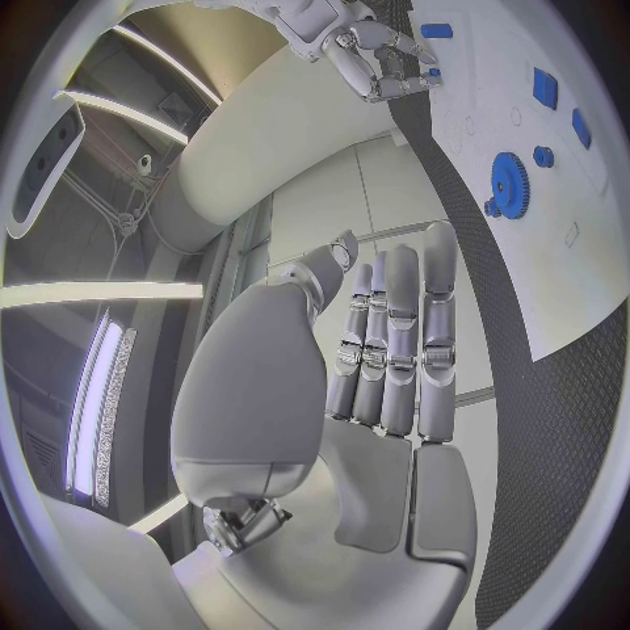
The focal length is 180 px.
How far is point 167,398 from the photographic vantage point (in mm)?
1115

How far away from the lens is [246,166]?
102.6 cm

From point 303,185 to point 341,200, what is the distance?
0.474 meters

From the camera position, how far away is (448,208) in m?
0.299

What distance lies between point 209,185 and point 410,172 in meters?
1.494

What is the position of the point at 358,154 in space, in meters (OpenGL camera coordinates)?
(0.355, 1.127, -1.286)

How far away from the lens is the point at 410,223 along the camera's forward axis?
946mm

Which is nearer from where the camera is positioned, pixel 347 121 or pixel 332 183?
pixel 347 121

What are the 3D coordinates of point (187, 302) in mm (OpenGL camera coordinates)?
(-1264, 106, -1450)

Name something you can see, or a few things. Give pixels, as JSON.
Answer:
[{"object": "blue gear", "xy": [504, 177]}]

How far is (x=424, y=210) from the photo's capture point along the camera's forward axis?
0.926m

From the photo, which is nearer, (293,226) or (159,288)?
(159,288)

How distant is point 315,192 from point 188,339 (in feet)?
4.789

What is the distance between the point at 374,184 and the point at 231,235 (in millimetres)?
1643

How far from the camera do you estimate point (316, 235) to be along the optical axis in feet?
3.969

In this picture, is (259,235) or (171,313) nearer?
(171,313)

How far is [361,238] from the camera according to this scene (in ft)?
3.446

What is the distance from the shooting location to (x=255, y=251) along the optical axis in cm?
196.3
